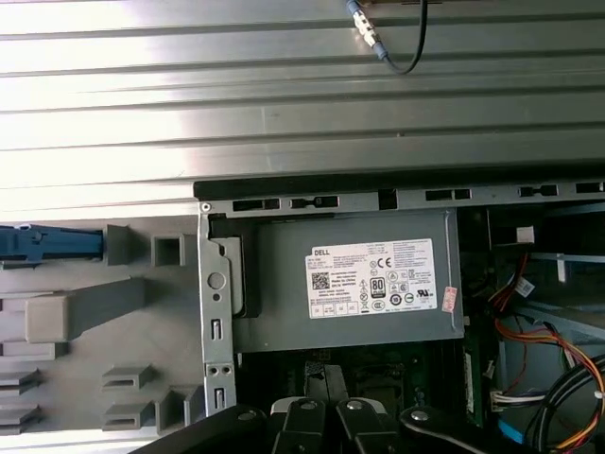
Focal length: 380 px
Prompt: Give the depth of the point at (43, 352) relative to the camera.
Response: About 35.7 centimetres.

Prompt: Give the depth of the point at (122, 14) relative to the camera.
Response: About 38.5 centimetres.

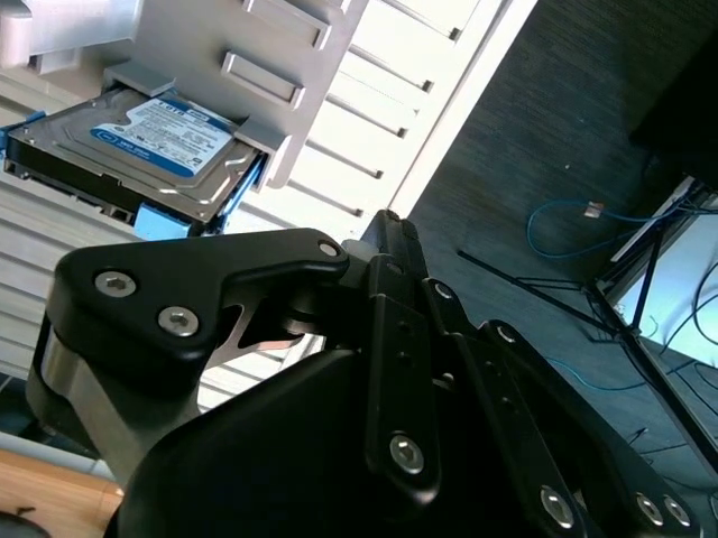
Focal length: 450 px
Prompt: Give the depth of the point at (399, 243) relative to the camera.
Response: About 14.5 centimetres.

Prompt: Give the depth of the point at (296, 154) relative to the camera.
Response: About 36.4 centimetres.

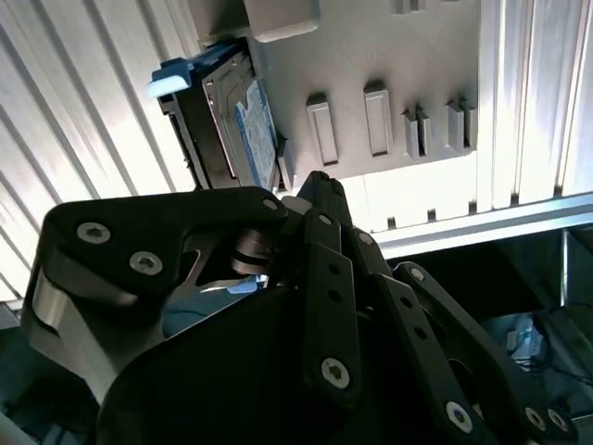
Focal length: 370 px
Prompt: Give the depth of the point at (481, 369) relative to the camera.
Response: About 9.4 centimetres.

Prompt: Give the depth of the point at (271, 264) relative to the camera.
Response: About 11.3 centimetres.

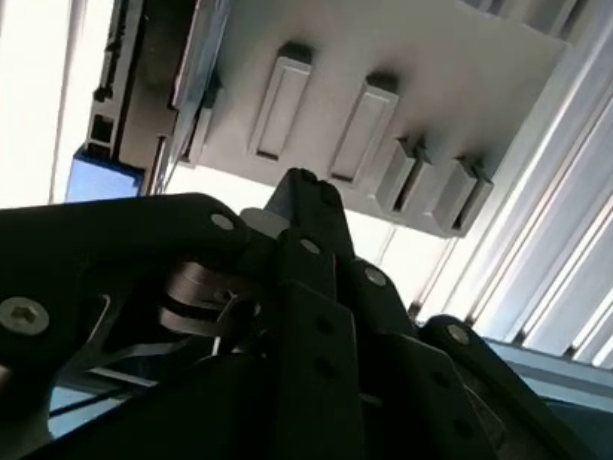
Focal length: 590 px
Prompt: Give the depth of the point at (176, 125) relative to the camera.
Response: About 16.9 centimetres.

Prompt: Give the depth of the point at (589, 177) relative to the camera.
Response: About 35.3 centimetres.

